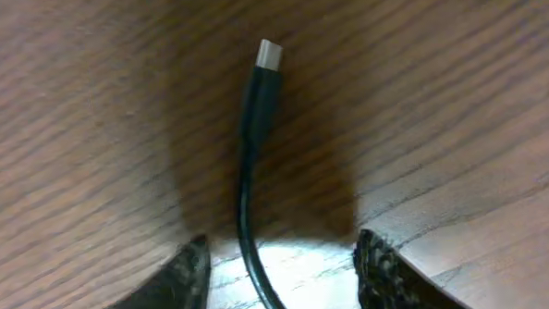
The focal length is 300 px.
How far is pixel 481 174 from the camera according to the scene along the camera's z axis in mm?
97

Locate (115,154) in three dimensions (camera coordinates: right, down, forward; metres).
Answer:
(-0.052, 0.000, 0.099)

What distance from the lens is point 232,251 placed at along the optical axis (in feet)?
0.347

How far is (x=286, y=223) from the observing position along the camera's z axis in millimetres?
102

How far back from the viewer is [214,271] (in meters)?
0.108

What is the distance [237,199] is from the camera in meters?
0.100

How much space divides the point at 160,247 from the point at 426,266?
0.095m

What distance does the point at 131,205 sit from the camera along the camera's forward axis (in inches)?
4.06

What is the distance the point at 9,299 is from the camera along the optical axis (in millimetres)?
114

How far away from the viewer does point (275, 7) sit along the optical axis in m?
0.086

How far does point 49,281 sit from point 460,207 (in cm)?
15.0

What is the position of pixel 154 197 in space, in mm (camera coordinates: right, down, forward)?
(-41, 15, 102)

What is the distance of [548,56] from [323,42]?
0.220 feet

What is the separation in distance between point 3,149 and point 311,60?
0.105 m

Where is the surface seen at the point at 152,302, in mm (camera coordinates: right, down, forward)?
(-26, 32, 64)

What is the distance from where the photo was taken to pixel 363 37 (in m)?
0.088

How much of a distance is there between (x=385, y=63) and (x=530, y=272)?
0.091 metres

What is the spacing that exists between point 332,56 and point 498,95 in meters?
0.053
